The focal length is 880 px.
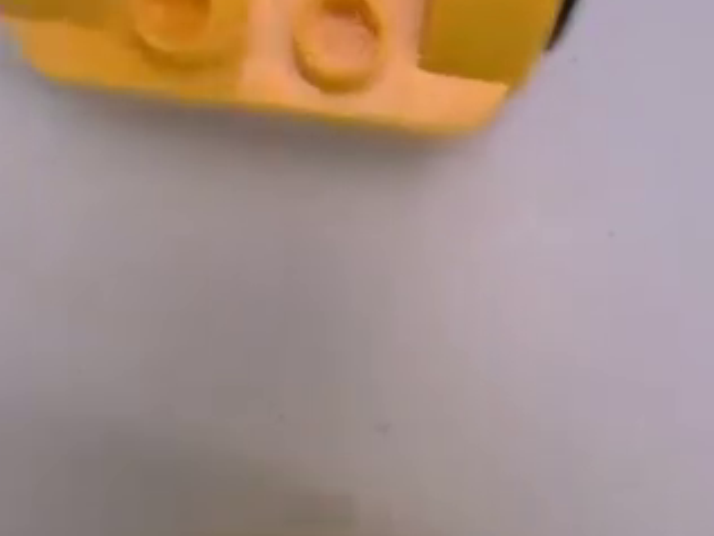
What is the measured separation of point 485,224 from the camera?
11.1 centimetres

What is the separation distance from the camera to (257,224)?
0.360ft

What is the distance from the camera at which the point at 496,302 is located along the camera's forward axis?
0.111 metres

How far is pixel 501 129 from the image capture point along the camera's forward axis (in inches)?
4.38

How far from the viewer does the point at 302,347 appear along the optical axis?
4.33 inches

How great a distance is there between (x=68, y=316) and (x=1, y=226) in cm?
1.4

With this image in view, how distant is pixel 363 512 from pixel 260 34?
2.34 inches

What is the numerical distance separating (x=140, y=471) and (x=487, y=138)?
6.0 cm

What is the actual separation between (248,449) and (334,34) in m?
0.052

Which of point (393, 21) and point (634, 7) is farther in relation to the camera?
point (634, 7)

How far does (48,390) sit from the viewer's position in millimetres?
108

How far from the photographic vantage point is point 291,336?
0.361 ft

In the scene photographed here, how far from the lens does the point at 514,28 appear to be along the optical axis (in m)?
0.086

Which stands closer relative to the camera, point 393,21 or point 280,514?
point 393,21

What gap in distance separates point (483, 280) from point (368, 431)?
0.078 feet

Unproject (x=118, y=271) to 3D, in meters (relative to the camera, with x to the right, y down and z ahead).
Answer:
(-0.030, 0.000, 0.109)

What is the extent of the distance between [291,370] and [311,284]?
11 millimetres

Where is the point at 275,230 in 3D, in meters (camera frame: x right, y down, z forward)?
(-0.010, -0.005, 0.110)

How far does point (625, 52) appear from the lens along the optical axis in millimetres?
112

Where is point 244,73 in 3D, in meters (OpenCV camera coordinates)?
(-0.012, -0.020, 0.090)

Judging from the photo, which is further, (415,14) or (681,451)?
(681,451)
